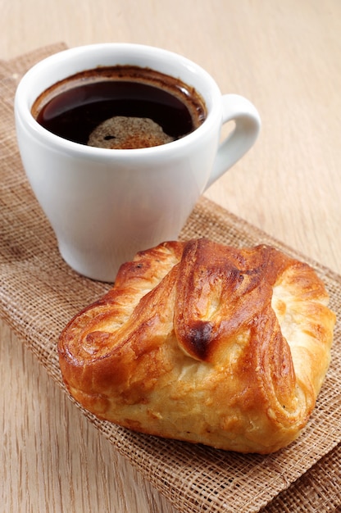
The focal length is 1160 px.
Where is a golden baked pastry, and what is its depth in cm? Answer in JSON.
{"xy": [203, 345], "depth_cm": 38.4}
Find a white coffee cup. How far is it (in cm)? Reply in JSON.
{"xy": [125, 179], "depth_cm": 42.5}
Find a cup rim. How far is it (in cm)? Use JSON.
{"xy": [106, 49], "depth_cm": 46.7}
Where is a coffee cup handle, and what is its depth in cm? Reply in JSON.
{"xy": [237, 135], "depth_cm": 47.1}
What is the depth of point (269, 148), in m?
0.577
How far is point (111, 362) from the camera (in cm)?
38.6
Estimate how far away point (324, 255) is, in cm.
50.9
